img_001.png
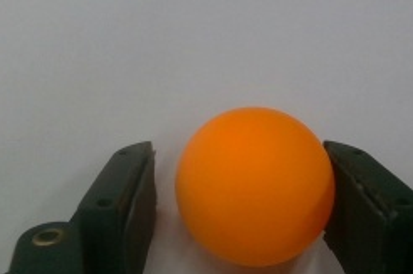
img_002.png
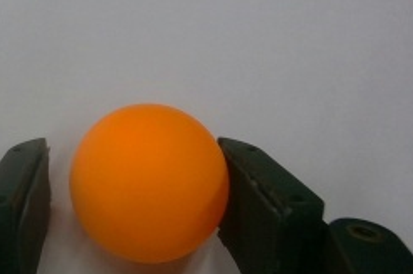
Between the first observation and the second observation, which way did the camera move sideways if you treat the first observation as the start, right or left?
Right
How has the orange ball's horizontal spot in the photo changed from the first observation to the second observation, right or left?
Left
